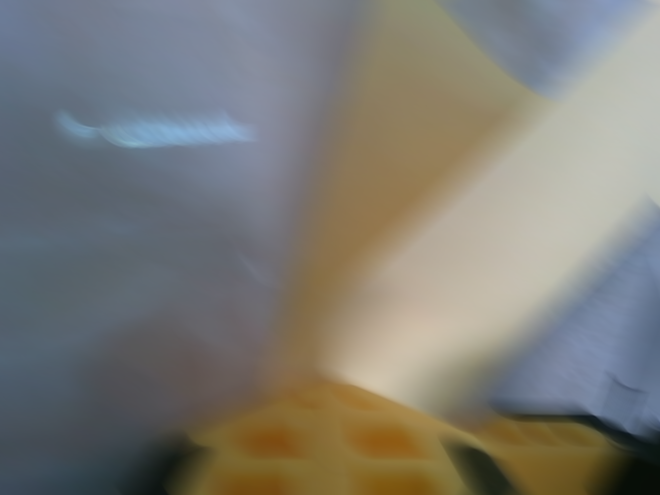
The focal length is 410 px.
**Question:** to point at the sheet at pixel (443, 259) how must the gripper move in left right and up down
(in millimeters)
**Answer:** Right: 32 mm, then up: 21 mm

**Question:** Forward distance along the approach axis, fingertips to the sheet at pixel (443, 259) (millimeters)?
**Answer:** 30 mm

